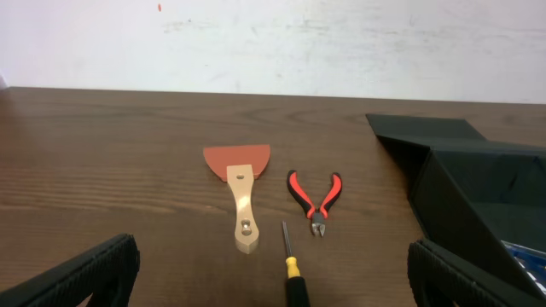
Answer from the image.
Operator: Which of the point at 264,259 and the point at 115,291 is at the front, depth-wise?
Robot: point at 115,291
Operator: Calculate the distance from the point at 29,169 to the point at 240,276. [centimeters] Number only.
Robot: 34.1
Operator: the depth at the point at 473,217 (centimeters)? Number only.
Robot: 23.6
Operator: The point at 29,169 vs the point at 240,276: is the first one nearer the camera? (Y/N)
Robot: N
